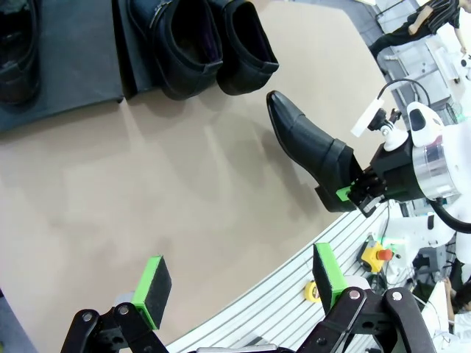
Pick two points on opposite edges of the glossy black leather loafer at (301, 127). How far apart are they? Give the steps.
Real span ≈ 21.1 cm
Edge pixels: (275, 91), (345, 186)
Apparent span = √((345 - 275)² + (186 - 91)²) = 118 px
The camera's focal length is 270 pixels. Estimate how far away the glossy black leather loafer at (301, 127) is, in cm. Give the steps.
Depth = focal length × real span / apparent span = 270 × 21.1 / 118 = 48.3 cm
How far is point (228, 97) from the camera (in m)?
0.497
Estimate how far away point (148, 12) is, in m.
0.302
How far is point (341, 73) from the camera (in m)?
0.705
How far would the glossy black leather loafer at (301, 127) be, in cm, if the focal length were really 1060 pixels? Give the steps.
Depth = focal length × real span / apparent span = 1060 × 21.1 / 118 = 189.5 cm
